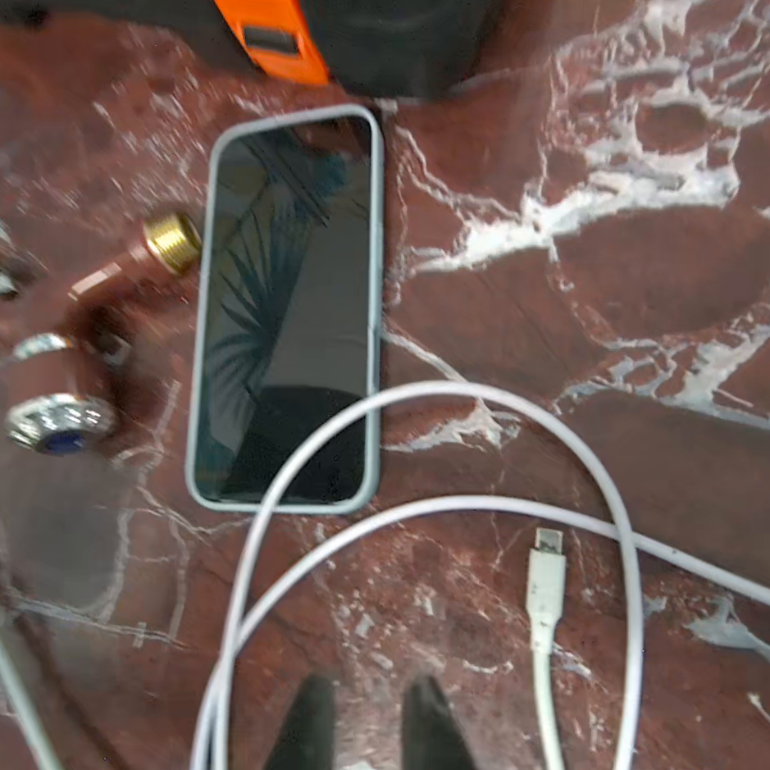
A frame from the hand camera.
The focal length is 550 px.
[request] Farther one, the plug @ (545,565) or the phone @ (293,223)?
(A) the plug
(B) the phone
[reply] B
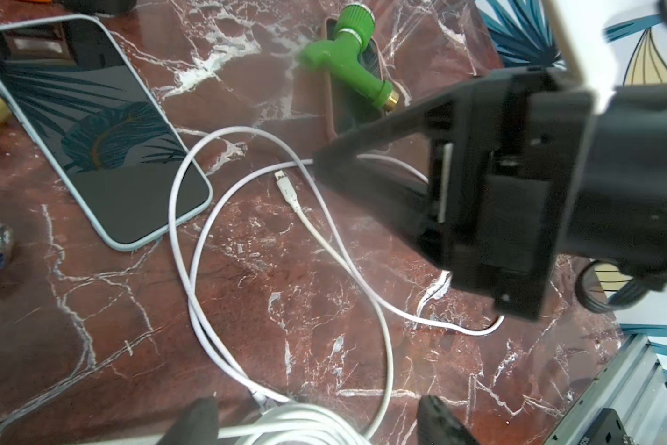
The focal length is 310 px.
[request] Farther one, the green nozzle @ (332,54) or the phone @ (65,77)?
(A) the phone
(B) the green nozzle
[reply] B
